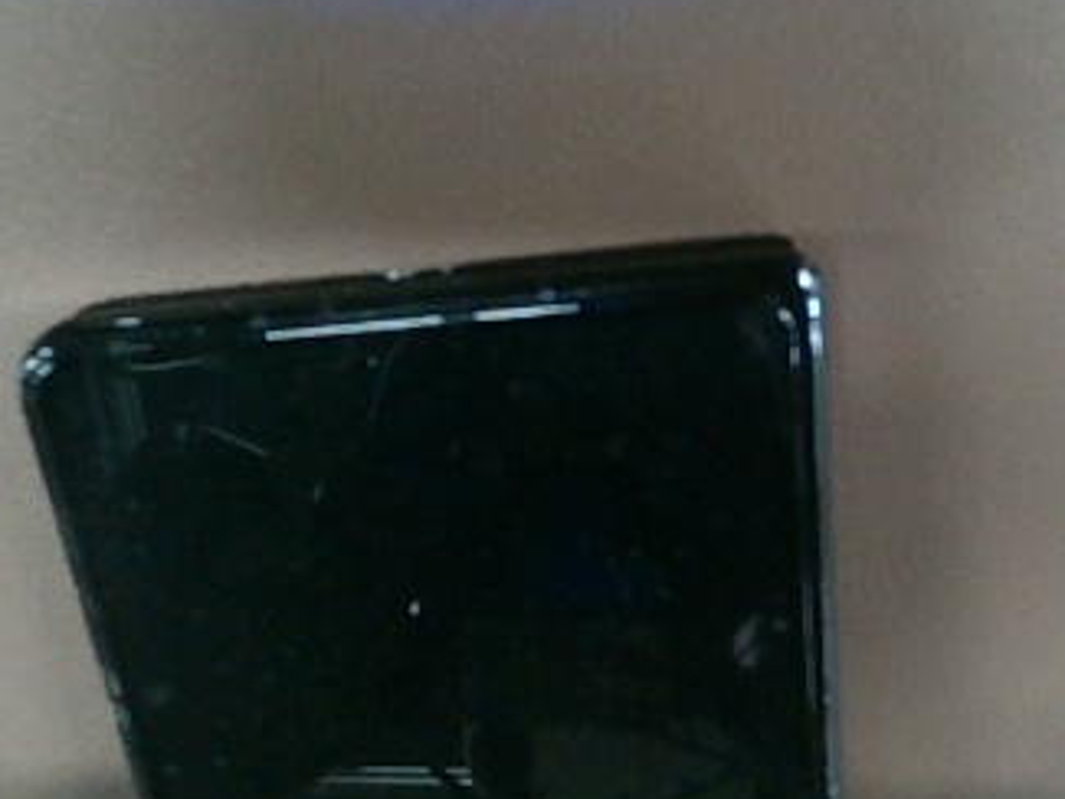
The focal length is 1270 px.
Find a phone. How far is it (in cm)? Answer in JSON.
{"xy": [450, 551], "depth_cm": 11.8}
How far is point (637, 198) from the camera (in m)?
0.117
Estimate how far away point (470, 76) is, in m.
0.112
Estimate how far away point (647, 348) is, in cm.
11.1
